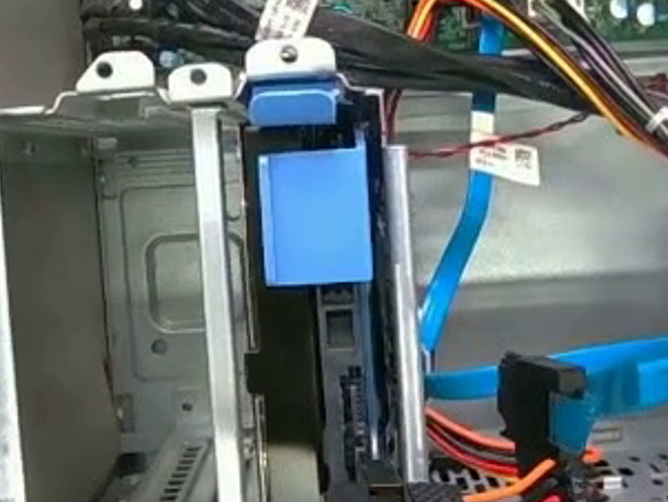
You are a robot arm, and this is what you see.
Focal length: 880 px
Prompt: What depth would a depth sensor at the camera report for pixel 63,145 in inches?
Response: Approx. 11.0 in

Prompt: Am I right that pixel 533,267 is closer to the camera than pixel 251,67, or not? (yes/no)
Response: No

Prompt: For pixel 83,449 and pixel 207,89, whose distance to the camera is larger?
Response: Pixel 83,449

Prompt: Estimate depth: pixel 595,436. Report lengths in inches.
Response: Approx. 13.4 in

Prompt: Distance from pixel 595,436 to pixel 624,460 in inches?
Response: Approx. 0.7 in

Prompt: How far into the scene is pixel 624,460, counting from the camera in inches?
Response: Approx. 12.8 in

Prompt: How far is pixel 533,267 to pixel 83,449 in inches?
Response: Approx. 6.8 in

